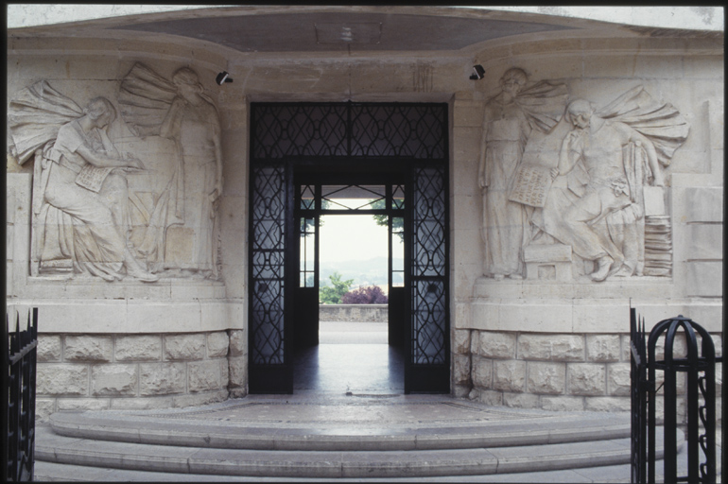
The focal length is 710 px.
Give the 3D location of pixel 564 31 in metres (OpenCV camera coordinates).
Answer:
(2.27, -2.38, 8.08)

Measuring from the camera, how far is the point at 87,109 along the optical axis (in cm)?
820

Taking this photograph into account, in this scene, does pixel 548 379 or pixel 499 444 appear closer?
pixel 499 444

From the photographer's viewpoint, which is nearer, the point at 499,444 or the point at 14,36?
the point at 499,444

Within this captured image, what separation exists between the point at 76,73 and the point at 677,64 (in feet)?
22.9

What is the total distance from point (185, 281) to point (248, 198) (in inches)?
59.1

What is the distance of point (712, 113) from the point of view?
322 inches

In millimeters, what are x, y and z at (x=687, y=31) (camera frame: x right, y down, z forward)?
(3486, -2265, 7688)

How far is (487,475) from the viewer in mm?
6059

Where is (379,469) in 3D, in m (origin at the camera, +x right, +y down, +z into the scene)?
(0.13, 1.90, 5.97)

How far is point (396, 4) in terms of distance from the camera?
6.85 meters

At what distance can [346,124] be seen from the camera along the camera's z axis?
30.9 ft

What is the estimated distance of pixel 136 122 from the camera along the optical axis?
834 cm

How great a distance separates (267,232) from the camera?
30.7 ft

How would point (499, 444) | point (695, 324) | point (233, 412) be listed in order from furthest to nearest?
point (233, 412), point (499, 444), point (695, 324)

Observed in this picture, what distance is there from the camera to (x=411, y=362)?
9266 millimetres

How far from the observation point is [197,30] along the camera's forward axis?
26.2ft

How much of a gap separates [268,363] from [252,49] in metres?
3.96

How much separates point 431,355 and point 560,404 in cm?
189

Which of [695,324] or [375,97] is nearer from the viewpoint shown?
[695,324]

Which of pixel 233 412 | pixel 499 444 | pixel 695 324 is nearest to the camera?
pixel 695 324

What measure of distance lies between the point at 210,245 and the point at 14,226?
219cm

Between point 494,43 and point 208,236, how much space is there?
4117mm
